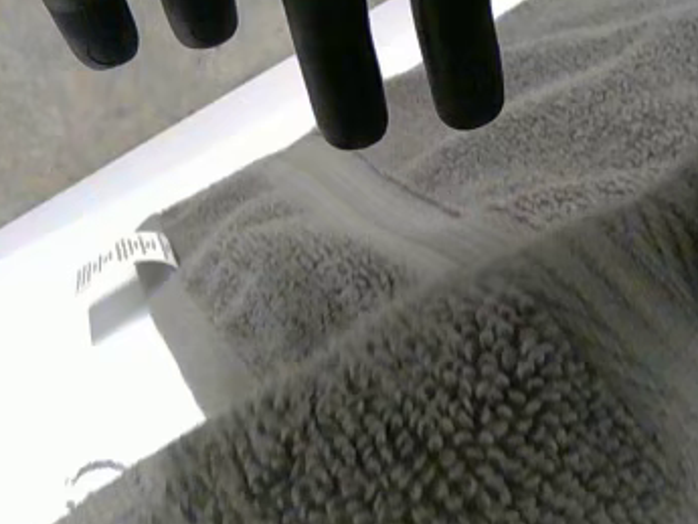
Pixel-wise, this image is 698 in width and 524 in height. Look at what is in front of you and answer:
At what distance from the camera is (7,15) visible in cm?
61.5

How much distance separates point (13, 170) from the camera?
653mm

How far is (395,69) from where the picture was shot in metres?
0.569

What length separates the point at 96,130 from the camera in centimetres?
65.8

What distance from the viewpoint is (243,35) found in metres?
0.660

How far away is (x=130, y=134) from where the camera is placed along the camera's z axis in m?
0.664

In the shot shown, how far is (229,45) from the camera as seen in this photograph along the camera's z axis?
661mm

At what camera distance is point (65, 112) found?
2.126 ft
